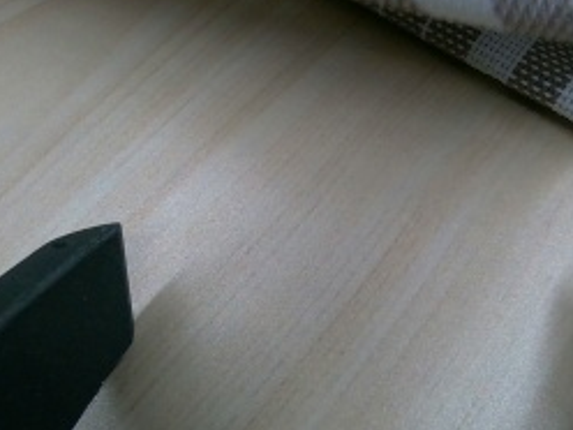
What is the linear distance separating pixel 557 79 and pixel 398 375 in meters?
0.07

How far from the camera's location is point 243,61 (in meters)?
0.13

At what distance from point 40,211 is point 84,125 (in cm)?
2.4

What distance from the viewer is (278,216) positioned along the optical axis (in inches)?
4.37

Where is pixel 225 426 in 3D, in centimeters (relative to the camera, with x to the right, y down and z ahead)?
(-1.1, 3.9, 9.4)

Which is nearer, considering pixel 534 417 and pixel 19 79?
pixel 534 417

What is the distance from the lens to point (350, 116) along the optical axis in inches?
4.77

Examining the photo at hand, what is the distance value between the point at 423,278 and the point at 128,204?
0.07 m

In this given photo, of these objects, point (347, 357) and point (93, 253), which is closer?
point (93, 253)

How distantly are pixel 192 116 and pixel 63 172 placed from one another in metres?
0.03

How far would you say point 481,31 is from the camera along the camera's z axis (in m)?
0.12

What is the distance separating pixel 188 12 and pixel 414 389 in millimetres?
112

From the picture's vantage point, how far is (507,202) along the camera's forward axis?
0.355ft

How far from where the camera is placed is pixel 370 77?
0.413 ft

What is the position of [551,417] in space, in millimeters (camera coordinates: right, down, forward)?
(49, 38, 89)

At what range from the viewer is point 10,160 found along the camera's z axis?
12.2 centimetres

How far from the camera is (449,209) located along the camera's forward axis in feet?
0.36

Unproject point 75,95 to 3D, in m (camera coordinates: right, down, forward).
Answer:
(-0.053, -0.030, 0.130)

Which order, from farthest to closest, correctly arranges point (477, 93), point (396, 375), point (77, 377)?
point (477, 93) > point (396, 375) > point (77, 377)

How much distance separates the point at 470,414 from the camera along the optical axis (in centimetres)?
9.1

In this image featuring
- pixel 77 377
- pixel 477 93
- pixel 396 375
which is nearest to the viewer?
pixel 77 377

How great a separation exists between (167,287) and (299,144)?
0.144ft

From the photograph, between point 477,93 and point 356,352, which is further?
point 477,93
